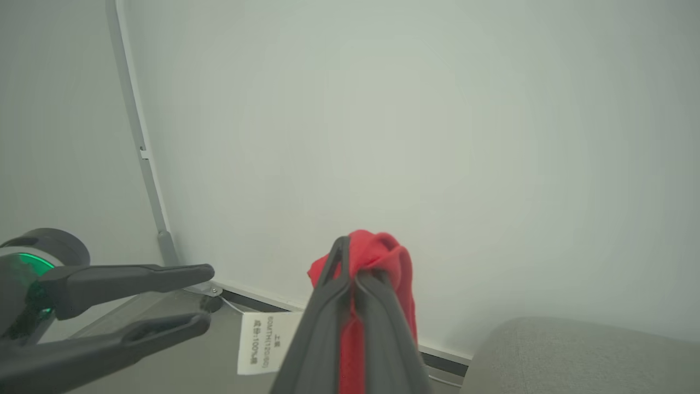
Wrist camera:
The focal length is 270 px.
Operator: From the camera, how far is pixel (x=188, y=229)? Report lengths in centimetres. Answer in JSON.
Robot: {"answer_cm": 89.4}
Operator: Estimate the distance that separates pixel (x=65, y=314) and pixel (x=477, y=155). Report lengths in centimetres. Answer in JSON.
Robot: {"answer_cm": 56.4}
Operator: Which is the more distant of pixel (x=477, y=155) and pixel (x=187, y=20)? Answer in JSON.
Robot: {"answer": "pixel (x=187, y=20)"}
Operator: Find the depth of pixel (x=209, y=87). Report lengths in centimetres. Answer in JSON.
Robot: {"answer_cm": 66.4}
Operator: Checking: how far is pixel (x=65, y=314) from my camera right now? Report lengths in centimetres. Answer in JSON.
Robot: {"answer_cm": 13.2}
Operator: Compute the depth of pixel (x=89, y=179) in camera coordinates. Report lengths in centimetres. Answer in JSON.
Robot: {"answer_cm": 67.5}
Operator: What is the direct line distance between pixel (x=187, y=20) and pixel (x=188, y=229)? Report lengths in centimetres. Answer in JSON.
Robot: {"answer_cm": 59.4}
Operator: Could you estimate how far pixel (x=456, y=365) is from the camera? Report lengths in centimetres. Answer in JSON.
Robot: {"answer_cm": 69.9}
